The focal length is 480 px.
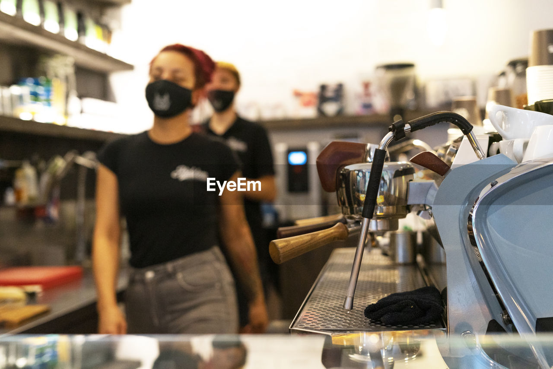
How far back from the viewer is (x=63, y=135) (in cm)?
238

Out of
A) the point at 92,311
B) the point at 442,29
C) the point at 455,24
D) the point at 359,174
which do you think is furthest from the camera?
the point at 455,24

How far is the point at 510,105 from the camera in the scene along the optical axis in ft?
3.62

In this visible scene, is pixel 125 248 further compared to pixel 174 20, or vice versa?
pixel 174 20

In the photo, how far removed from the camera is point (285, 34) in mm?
3244

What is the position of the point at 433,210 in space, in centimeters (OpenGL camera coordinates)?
(17, -3, -54)

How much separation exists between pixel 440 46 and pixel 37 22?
2278 mm

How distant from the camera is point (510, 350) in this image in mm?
499

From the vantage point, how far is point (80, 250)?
2.59 metres

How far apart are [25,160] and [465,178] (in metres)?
2.33

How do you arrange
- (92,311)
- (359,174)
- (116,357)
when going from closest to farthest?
(116,357) → (359,174) → (92,311)

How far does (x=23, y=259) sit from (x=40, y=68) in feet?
3.15

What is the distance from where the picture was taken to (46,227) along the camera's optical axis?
246 centimetres

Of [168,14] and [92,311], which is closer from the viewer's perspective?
[92,311]

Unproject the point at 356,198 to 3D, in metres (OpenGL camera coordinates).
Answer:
(0.10, -0.02, -0.63)

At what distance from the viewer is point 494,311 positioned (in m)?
0.53

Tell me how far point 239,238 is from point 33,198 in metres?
1.37

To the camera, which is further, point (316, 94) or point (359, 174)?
point (316, 94)

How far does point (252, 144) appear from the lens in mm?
1968

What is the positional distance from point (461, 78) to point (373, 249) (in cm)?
224

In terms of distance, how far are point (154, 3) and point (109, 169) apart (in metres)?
2.27

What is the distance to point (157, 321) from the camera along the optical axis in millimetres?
1290

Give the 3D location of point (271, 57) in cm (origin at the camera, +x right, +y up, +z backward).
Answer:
(-3, 85, -325)
